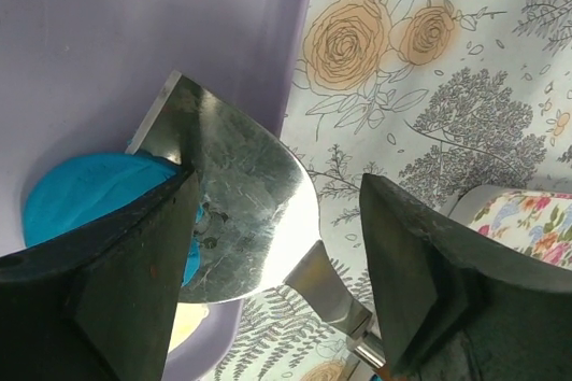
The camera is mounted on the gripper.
If this photo were flipped vertically, which side of the dumpling wrapper located at (80, 198) would the spatula located at (246, 187) appear on, left or right? right
To crop away whatever lies beyond the dumpling wrapper located at (80, 198), on the side opposite the spatula located at (246, 187), which edge of the image would you trim, left or right? left
